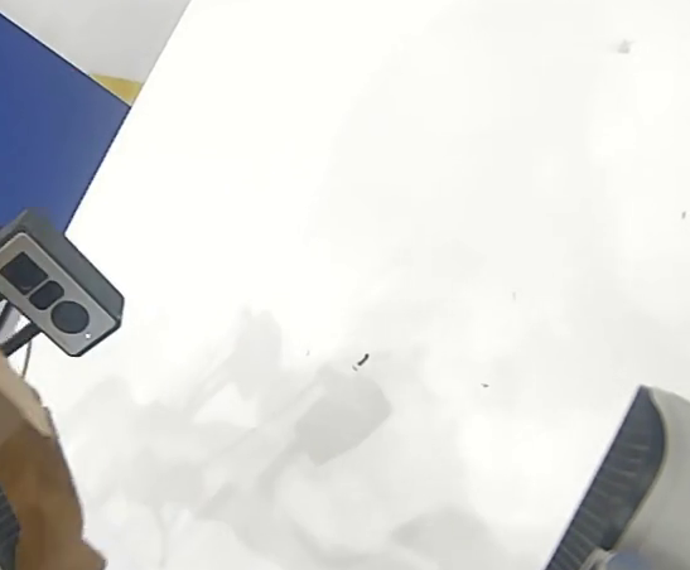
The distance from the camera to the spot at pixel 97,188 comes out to 26.4 in.
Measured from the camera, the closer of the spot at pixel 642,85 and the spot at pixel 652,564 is the spot at pixel 652,564.
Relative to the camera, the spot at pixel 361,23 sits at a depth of 19.7 in.
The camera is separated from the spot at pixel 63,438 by 20.0 in.
